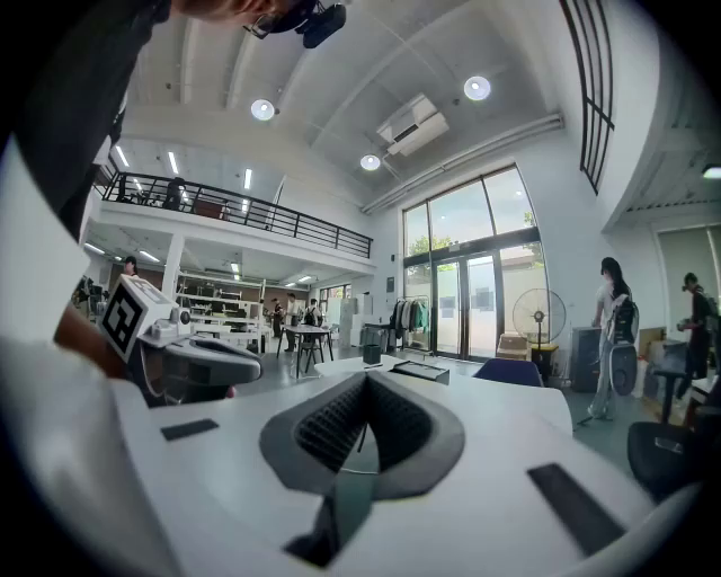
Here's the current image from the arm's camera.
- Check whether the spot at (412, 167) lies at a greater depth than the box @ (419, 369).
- yes
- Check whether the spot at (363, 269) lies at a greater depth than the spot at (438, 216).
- yes
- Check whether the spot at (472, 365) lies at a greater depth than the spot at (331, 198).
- no
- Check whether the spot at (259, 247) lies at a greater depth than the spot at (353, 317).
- no
